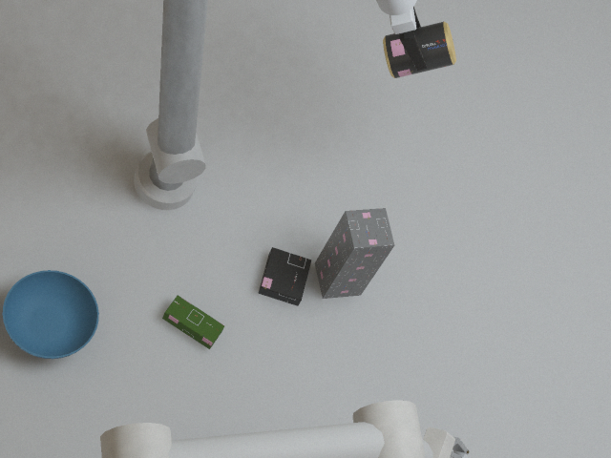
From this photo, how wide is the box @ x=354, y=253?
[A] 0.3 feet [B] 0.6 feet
[A]
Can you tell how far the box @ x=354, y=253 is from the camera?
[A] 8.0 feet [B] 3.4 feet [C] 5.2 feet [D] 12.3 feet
[A]
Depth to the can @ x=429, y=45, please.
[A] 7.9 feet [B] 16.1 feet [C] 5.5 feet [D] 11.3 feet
[A]
